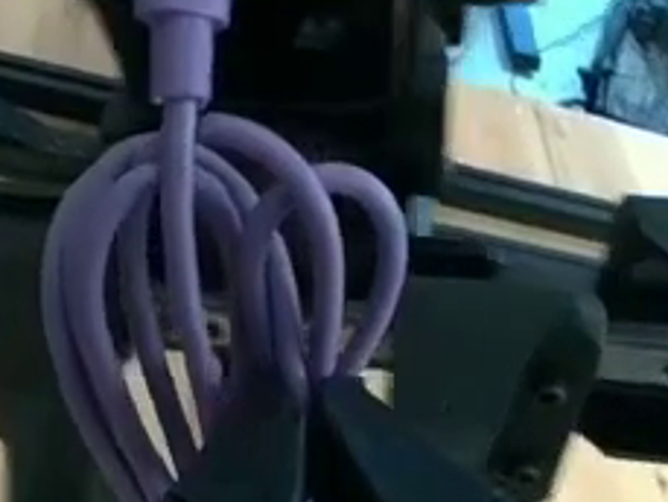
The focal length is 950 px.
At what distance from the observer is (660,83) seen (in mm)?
1959

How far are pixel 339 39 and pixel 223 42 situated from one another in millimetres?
19

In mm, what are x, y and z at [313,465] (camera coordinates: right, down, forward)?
(-2, 20, 88)

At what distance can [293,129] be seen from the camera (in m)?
0.154

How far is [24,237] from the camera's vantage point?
139mm

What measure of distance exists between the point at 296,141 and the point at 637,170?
58.2 centimetres

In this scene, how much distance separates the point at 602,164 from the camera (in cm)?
68.1

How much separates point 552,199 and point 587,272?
47.8 cm

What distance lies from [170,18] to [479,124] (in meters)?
0.564

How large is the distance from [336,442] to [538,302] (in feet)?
0.182

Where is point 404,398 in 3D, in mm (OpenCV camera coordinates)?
(9, 20, 132)

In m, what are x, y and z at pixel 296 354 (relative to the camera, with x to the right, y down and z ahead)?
(-0.005, 0.012, 0.109)

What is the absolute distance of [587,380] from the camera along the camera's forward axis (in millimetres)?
139

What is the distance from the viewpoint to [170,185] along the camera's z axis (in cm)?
10.5

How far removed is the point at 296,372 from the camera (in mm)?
107

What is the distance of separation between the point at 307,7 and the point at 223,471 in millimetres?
74

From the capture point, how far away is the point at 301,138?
154 millimetres

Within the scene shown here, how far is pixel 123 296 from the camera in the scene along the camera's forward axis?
11.1 centimetres
